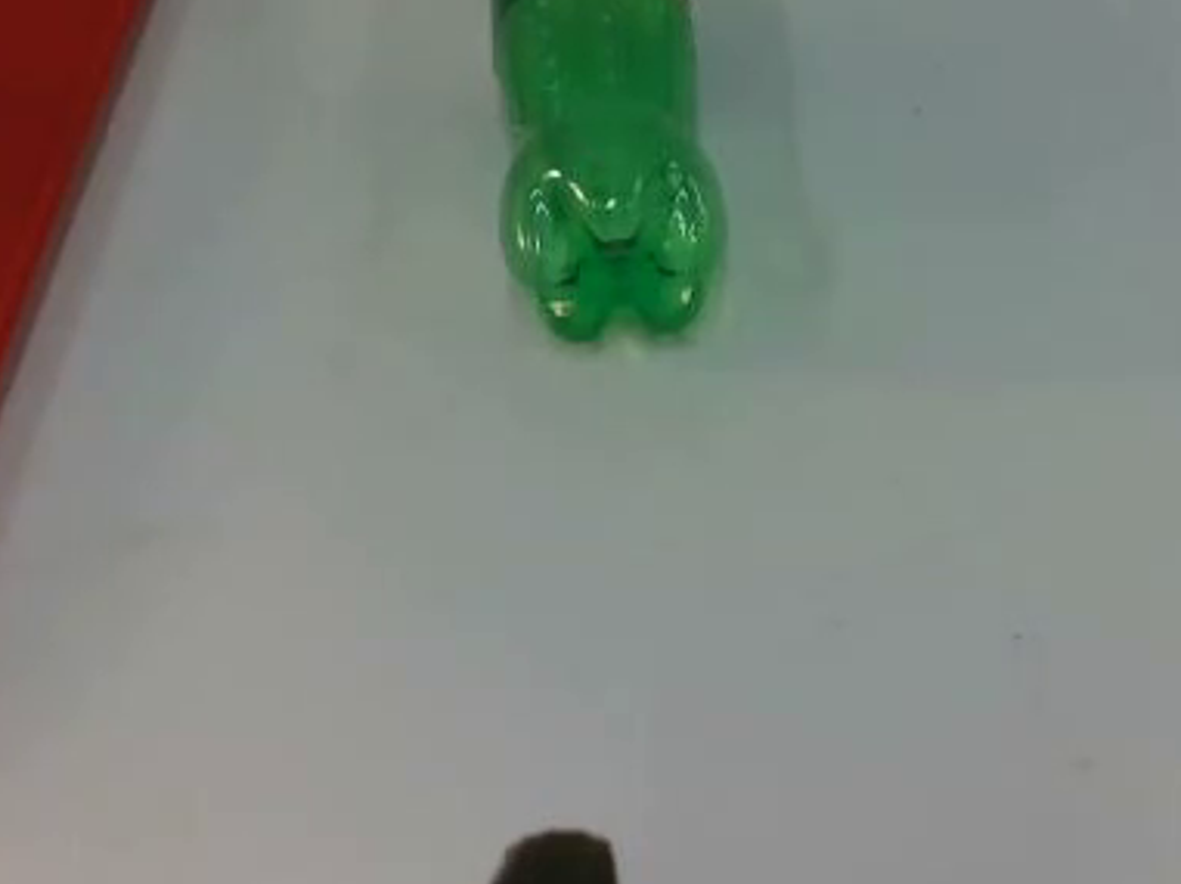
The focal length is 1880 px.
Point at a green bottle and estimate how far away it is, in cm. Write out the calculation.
Position in the image: (612, 190)
Edges: (497, 57), (691, 37)
Span in pixels = √((691 - 497)² + (57 - 37)²) = 195 px
Physical span ≈ 5.6 cm
Distance = focal length × physical span / span in pixels = 1880 × 5.6 / 195 = 54.0 cm
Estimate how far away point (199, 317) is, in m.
0.540
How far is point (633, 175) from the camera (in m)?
0.502
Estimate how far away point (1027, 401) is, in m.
0.507
